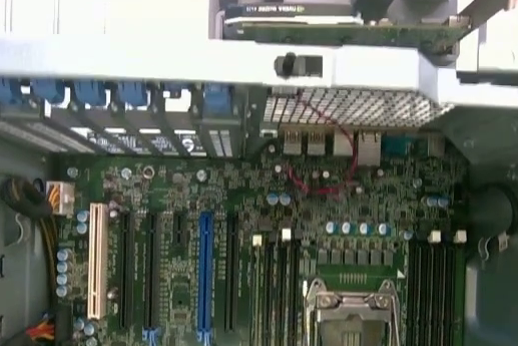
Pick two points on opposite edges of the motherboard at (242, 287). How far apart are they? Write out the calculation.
Physical size ≈ 32.4 cm
Edge pixels: (59, 304), (462, 267)
Size in the image = √((462 - 59)² + (304 - 267)²) = 405 px
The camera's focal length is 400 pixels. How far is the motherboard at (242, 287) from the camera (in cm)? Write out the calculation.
Distance = focal length · physical size / size in the image = 400 · 32.4 / 405 = 32.0 cm
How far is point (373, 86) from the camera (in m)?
0.164
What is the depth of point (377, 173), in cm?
31.6
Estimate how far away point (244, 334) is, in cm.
31.5
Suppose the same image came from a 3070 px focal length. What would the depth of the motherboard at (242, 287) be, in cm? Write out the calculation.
Distance = focal length · physical size / size in the image = 3070 · 32.4 / 405 = 245.6 cm
